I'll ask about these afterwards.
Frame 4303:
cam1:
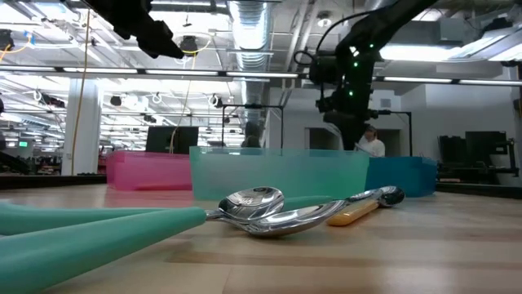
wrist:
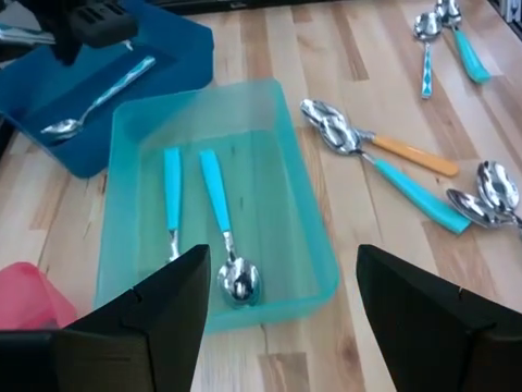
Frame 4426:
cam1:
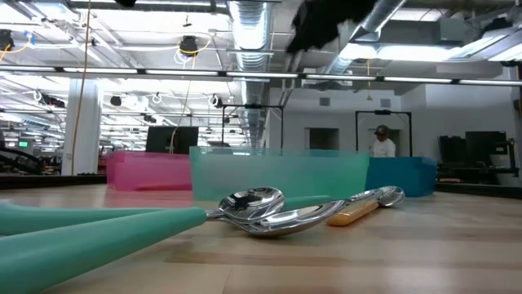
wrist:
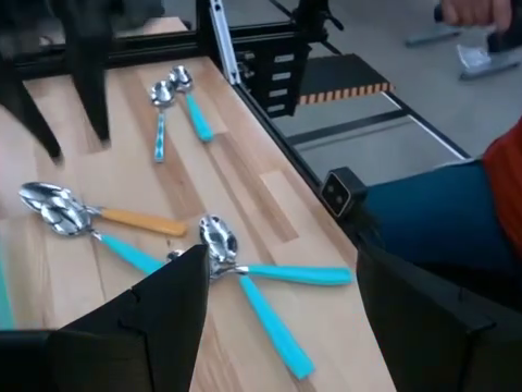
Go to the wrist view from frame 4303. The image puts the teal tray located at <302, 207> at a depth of thirty-five centimetres.
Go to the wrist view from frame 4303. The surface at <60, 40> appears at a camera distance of thirty-six centimetres.
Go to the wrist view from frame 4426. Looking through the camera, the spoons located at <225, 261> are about thirty-seven centimetres away.
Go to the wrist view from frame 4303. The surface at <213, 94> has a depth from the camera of forty centimetres.
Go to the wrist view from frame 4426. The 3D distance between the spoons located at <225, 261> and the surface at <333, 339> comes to thirteen centimetres.
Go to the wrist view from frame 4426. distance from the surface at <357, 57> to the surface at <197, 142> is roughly two hundred forty centimetres
